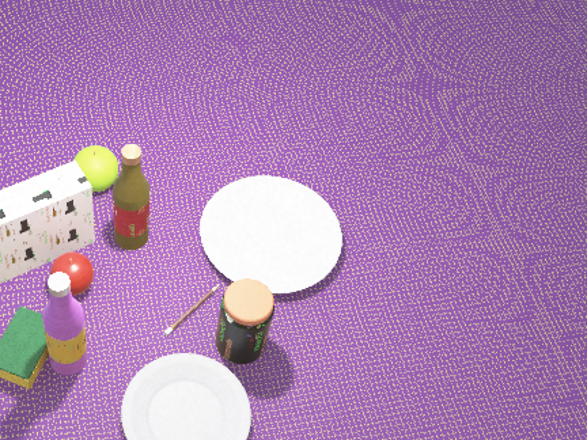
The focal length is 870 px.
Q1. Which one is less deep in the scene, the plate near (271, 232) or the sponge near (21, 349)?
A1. sponge

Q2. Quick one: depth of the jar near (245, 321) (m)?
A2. 1.3

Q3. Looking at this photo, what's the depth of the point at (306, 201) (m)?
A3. 1.6

